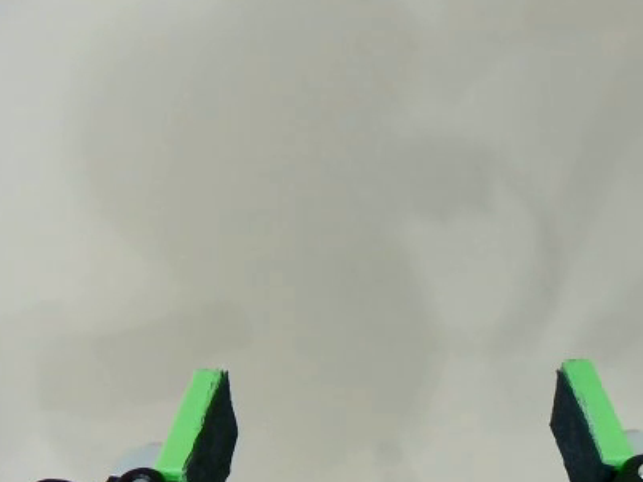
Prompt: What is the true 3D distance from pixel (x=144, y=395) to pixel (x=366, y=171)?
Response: 0.152 metres

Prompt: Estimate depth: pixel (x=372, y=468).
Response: 0.266 metres

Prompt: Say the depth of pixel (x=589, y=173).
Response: 0.242 metres

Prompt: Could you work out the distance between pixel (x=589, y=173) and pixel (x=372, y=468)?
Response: 0.173 metres

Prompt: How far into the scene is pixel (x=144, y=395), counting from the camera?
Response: 0.270 metres

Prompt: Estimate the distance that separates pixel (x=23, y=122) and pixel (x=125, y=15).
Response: 0.074 metres

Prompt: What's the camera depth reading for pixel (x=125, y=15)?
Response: 0.251 metres

